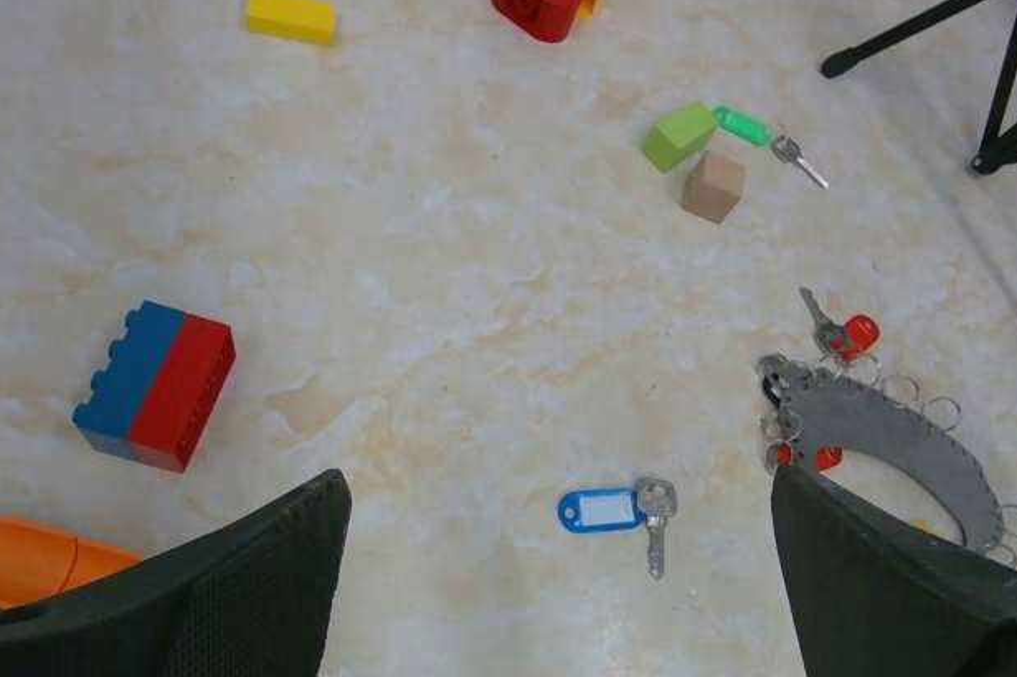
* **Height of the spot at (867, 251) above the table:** 0 mm
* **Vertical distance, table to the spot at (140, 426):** 32 mm
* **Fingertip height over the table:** 209 mm
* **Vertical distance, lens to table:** 346 mm
